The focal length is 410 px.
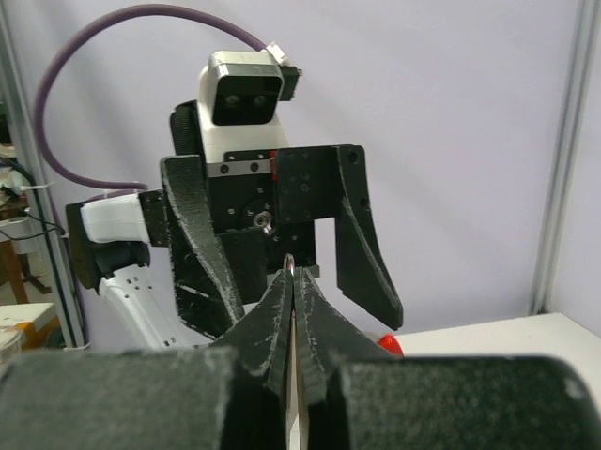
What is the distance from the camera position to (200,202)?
0.228 m

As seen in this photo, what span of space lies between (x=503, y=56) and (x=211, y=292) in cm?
78.2

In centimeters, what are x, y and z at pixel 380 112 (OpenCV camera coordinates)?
(14.9, -20.9, 75.7)

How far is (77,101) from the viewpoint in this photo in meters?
0.665

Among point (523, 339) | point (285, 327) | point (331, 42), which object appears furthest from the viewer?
point (523, 339)

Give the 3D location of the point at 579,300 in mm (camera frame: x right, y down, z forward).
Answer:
(595, 161, 859)

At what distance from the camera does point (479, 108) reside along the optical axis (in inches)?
30.96

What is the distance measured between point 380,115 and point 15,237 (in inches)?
26.37

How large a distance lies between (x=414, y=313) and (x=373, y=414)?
930 millimetres

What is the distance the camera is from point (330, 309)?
0.339 ft

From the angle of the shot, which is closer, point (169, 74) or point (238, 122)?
point (238, 122)

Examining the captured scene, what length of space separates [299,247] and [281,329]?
0.657 ft

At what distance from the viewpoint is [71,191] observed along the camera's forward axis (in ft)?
2.268

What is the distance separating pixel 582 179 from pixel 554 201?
0.070 metres

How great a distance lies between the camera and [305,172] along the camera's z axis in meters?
0.271

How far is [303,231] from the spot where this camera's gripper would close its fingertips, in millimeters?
139

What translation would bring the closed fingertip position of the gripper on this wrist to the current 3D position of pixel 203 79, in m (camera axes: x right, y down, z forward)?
(-0.058, -0.110, 0.104)

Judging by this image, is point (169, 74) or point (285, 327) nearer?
point (285, 327)

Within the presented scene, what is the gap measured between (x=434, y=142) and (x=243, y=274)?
63.8 centimetres

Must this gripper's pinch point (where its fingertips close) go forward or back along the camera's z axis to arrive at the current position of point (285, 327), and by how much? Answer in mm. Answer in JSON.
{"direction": "back", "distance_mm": 57}

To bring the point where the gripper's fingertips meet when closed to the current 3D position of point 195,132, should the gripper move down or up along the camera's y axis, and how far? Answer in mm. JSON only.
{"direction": "up", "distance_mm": 89}

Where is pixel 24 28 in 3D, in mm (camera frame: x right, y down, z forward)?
(-428, -305, 622)

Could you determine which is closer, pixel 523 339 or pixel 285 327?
pixel 285 327

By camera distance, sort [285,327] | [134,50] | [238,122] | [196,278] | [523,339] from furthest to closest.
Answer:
[523,339] > [134,50] > [238,122] > [196,278] > [285,327]

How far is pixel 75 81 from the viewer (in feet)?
2.153

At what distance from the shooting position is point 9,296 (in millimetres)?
2523

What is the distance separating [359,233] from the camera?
0.250 metres
